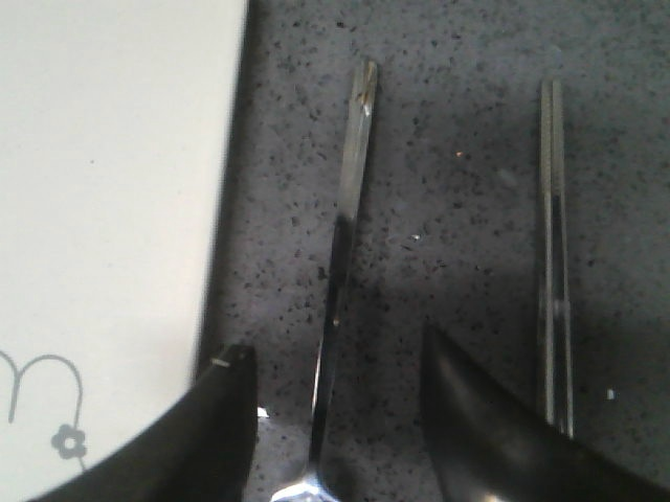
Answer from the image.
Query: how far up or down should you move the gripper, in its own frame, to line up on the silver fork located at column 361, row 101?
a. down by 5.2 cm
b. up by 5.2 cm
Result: b.
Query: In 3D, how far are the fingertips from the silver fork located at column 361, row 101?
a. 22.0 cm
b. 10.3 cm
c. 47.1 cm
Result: b.
